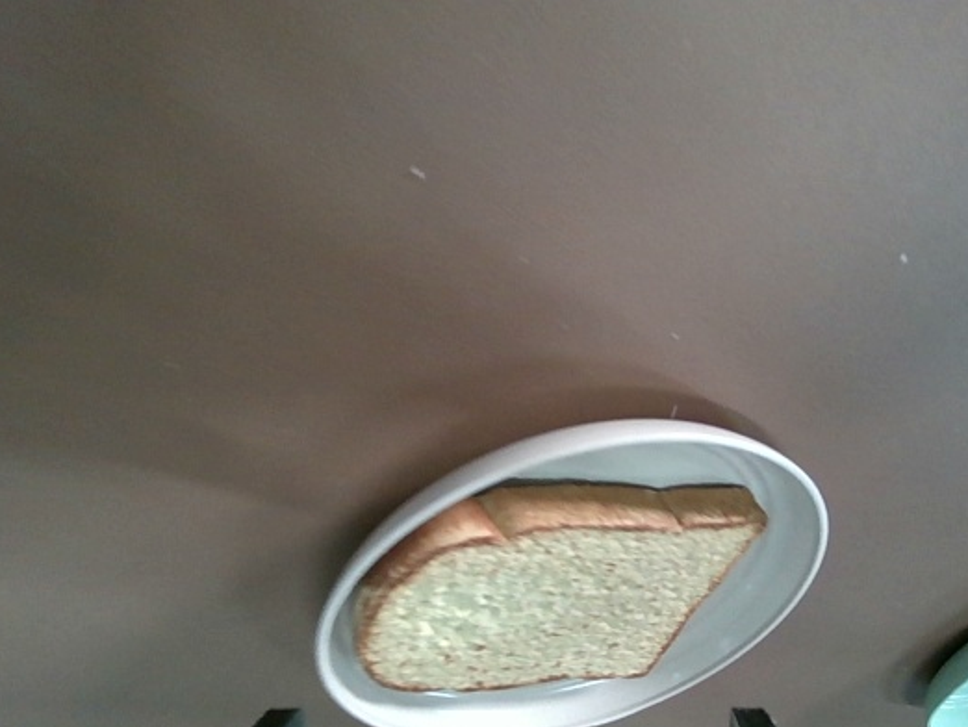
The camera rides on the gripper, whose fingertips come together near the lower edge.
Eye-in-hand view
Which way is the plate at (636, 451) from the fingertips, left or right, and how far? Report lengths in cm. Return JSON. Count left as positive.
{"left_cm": -3}

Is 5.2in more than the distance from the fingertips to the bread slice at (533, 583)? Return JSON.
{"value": true}

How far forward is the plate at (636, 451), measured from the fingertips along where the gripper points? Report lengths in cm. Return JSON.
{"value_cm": 9}

